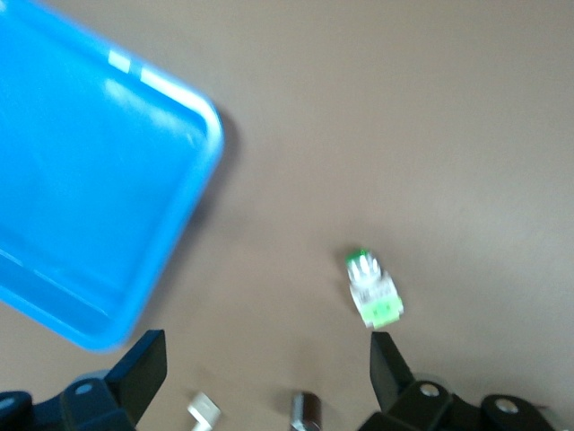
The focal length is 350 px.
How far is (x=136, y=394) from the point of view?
12.2cm

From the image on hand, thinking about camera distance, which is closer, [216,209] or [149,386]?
[149,386]

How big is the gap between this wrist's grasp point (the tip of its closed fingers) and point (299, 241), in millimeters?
169

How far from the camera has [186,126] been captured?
321mm

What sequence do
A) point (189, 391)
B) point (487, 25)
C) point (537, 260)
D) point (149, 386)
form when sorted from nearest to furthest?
point (149, 386) < point (487, 25) < point (537, 260) < point (189, 391)

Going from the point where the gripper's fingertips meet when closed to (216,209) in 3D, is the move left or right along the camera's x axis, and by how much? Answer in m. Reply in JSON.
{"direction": "left", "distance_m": 0.059}

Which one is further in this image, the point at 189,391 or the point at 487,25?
the point at 189,391

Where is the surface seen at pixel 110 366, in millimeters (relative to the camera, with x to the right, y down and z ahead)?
(-188, 155, 362)

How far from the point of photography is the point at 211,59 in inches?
12.32

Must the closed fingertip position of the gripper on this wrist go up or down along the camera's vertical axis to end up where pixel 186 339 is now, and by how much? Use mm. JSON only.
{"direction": "down", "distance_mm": 60}

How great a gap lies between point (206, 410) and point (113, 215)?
0.214 meters

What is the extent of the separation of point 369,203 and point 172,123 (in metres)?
0.196

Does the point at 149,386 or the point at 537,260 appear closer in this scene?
the point at 149,386

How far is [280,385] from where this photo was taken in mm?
348

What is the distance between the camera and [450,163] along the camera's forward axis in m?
0.306

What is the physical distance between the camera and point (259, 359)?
346 millimetres

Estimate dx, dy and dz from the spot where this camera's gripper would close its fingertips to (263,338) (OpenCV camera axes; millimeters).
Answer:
(-16, 56, 179)

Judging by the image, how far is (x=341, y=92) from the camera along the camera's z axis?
0.307m

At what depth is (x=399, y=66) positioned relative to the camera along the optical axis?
0.983 ft

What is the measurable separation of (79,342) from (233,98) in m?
0.273

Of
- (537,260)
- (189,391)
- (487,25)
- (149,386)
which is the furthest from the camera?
(189,391)

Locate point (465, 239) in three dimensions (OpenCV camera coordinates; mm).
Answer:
(159, 18, 313)

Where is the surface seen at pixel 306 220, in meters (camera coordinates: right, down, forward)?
(0.015, 0.001, 0.324)

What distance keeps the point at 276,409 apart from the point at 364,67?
33.9 cm

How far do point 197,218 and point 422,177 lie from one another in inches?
8.32

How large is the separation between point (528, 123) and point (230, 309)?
318 millimetres

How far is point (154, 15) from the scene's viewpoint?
1.025 ft
